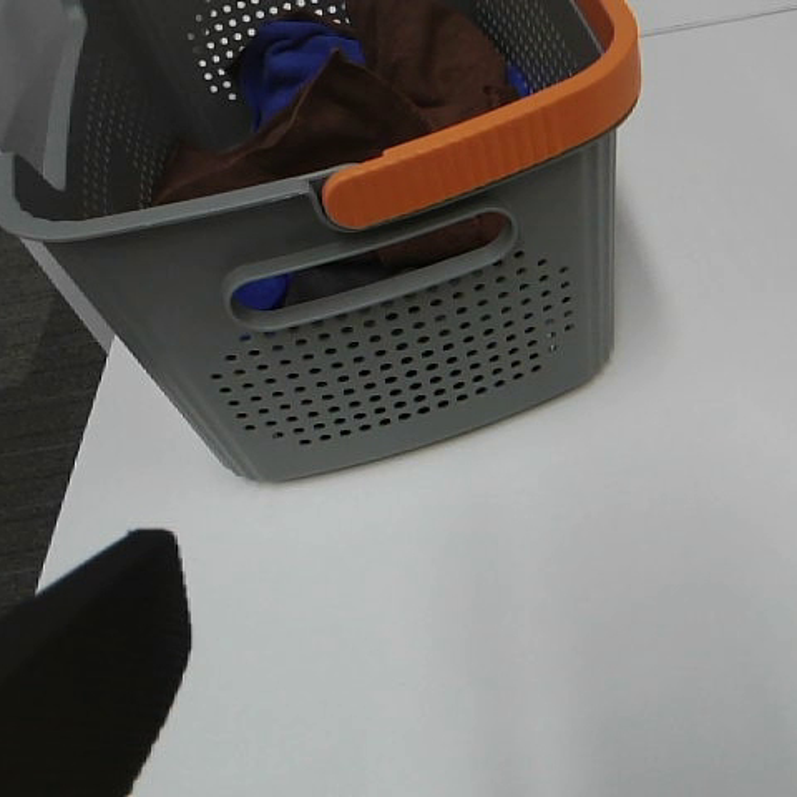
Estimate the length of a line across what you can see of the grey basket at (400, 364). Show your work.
Real size: about 23.4 cm
Edges: (40, 240), (611, 240)
Apparent size = 611 - 40 = 571 px
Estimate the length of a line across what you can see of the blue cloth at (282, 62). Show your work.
Real size: about 8.0 cm
Edges: (243, 87), (334, 30)
Apparent size = sqrt((334 - 243)^2 + (87 - 30)^2) = 107 px
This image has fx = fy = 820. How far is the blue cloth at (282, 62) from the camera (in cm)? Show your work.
Depth = focal length * real size / apparent size = 820 * 8.0 / 107 = 61.3 cm
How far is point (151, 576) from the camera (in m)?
0.11
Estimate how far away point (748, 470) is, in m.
0.41
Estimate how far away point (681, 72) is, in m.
0.65
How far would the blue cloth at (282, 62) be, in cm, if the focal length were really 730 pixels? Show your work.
Depth = focal length * real size / apparent size = 730 * 8.0 / 107 = 54.6 cm
